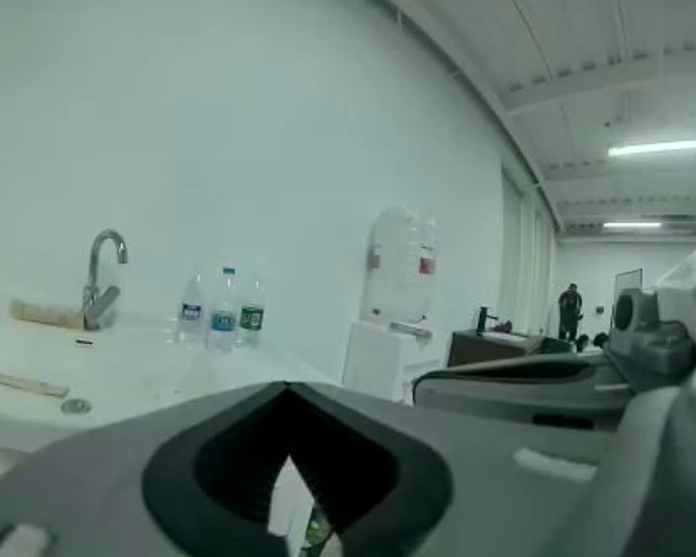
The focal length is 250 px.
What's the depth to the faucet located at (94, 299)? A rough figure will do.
around 0.42 metres

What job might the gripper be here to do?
Possibly handling items around the sink

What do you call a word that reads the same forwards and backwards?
It is called a palindrome, like "level".

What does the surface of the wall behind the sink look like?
It is plain, smooth and pale, with no pattern on it.

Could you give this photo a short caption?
Robot's-eye view of a washroom-style counter

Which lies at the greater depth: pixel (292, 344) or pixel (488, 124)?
pixel (488, 124)

